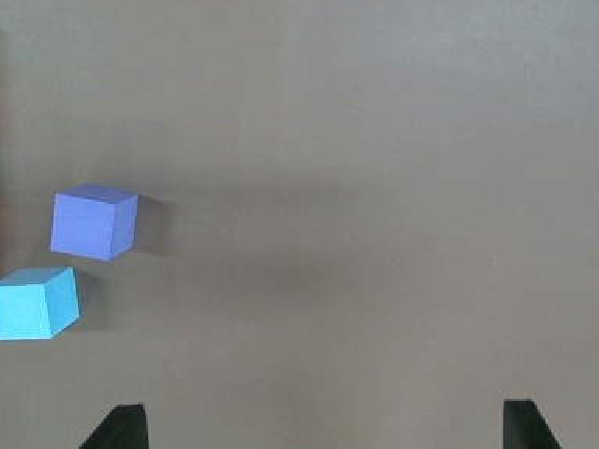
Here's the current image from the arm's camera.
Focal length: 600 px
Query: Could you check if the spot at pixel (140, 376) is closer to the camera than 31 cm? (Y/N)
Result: N
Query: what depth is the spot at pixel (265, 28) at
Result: It's 61.3 cm away.
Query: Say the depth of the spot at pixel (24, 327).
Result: That's 65.8 cm.
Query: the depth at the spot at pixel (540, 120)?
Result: It's 59.4 cm away.
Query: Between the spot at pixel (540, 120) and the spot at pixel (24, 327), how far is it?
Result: Close to 57.5 cm.
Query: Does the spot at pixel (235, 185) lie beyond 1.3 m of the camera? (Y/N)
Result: N
